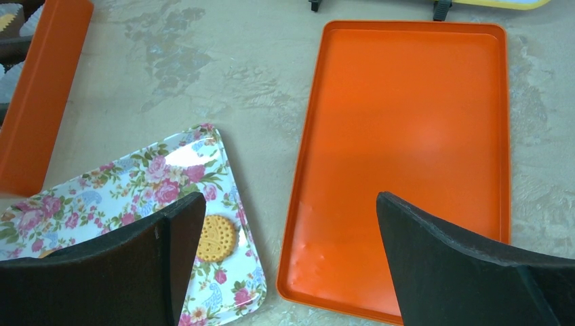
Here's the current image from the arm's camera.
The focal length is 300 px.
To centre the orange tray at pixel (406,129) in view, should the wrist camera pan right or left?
right
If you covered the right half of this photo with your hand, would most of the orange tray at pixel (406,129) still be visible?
no
